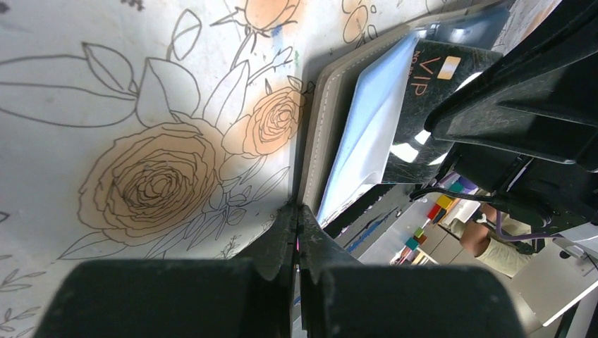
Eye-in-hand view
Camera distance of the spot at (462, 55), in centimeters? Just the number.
14.2
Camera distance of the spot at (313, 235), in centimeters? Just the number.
10.0
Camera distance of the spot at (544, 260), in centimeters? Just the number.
92.7
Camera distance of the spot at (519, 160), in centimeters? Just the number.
35.0
